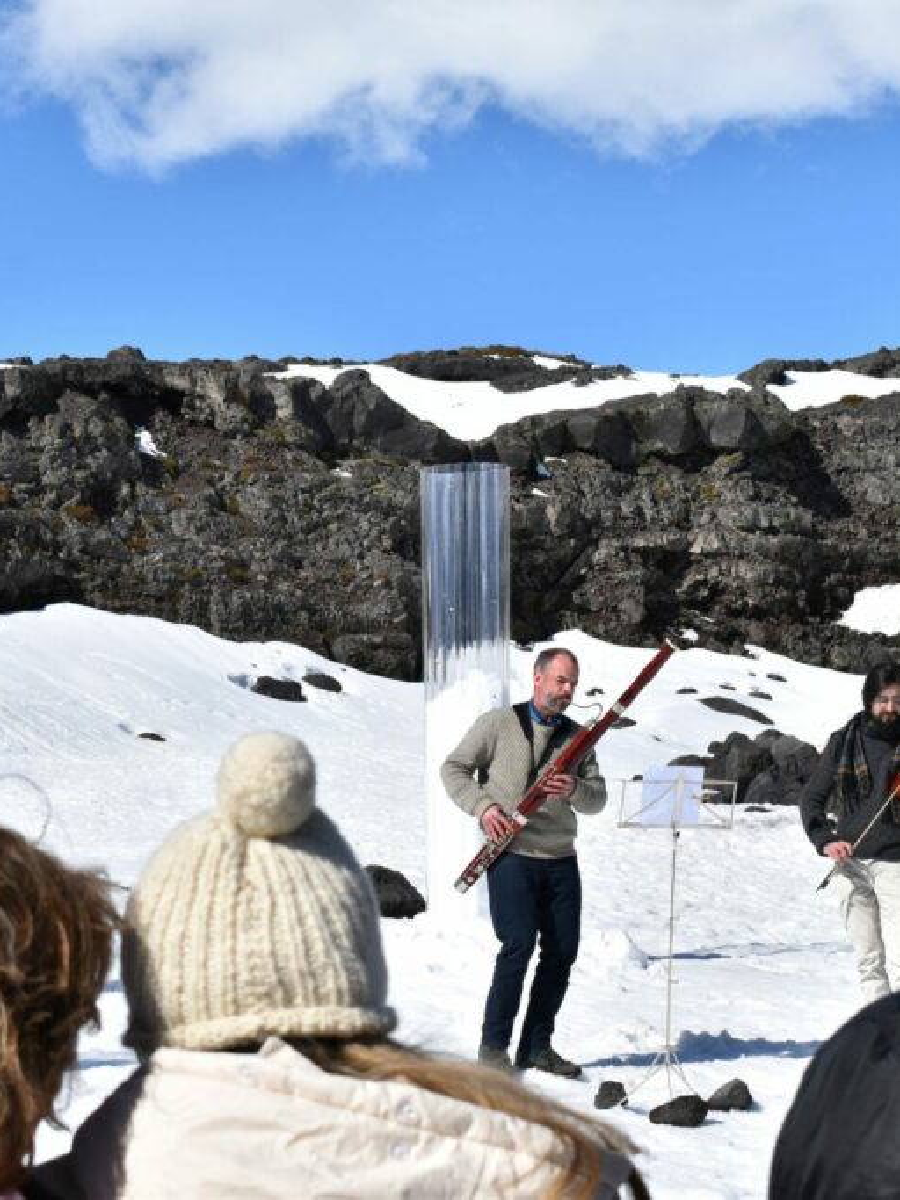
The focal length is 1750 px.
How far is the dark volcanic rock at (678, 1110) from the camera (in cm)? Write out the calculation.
Opposite edges: (649, 1111), (708, 1111)
True size ~ 22.7 cm
Size in the image = 708 - 649 = 59 px
Distance = focal length * true size / size in the image = 1750 * 22.7 / 59 = 673.3 cm
